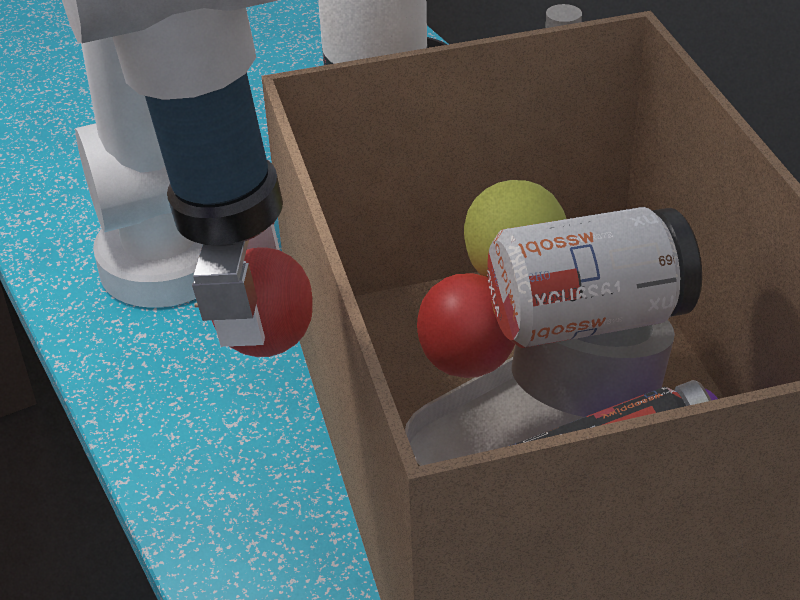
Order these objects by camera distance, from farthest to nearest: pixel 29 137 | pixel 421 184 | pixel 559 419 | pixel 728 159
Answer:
1. pixel 29 137
2. pixel 421 184
3. pixel 559 419
4. pixel 728 159

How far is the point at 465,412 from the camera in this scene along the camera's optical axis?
3.237 feet

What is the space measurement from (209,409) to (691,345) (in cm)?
37.7

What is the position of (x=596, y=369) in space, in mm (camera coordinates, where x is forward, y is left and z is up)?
(876, -130, -46)

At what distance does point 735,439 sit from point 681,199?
33.2 cm

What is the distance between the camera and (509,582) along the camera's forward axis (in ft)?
2.40

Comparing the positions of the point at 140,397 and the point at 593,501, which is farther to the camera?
the point at 140,397

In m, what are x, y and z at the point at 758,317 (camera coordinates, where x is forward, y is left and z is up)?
(0.909, -0.246, -0.012)

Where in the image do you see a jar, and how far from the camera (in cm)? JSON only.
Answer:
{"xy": [593, 275], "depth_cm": 80.4}

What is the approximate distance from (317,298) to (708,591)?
31.0cm

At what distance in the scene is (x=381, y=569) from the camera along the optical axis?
32.77 inches

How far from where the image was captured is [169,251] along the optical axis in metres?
1.09

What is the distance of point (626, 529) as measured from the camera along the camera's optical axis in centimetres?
73.0

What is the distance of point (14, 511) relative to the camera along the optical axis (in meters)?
2.13

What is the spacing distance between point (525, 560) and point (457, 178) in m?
0.40

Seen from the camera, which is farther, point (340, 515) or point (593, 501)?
point (340, 515)

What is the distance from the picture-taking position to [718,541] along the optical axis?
2.497ft

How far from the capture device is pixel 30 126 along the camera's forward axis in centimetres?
131.4
